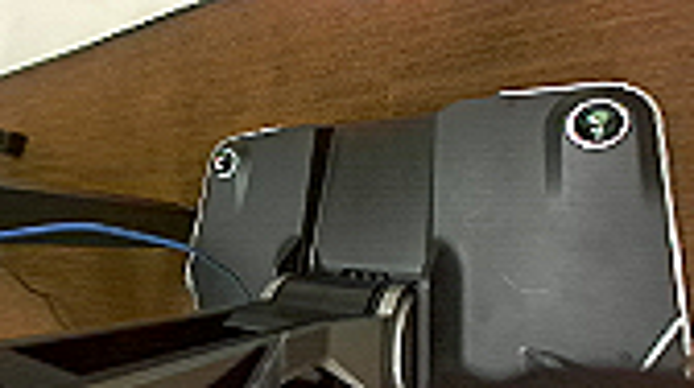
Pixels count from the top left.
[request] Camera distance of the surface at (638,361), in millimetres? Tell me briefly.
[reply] Measured from the camera, the surface at (638,361) is 344 millimetres away.
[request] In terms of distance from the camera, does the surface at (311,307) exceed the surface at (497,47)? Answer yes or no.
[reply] no
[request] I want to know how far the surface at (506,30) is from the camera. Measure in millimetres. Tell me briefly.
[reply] The surface at (506,30) appears at a camera distance of 714 millimetres.
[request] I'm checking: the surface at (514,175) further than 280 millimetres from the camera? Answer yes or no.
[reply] yes
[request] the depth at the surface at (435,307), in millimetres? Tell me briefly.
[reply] The z-distance from the camera to the surface at (435,307) is 422 millimetres.
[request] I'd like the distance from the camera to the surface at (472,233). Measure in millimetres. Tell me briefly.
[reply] The surface at (472,233) has a depth from the camera of 433 millimetres.
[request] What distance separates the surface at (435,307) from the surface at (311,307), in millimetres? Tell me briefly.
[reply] The real-world distance between the surface at (435,307) and the surface at (311,307) is approximately 140 millimetres.
